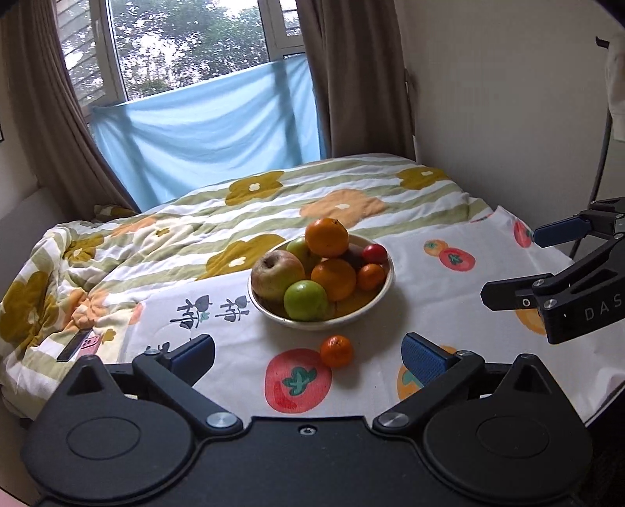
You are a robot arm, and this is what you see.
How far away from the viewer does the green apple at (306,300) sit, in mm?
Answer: Around 333 millimetres.
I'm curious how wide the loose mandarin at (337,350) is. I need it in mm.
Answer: About 36 millimetres, judging by the image.
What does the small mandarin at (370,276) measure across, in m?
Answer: Looks like 0.037 metres.
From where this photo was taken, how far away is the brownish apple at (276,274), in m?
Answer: I'd estimate 0.363 metres.
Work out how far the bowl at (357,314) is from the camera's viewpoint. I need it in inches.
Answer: 12.9 inches, roughly.
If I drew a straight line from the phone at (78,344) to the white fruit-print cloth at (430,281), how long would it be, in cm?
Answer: Looks like 94.4 centimetres.
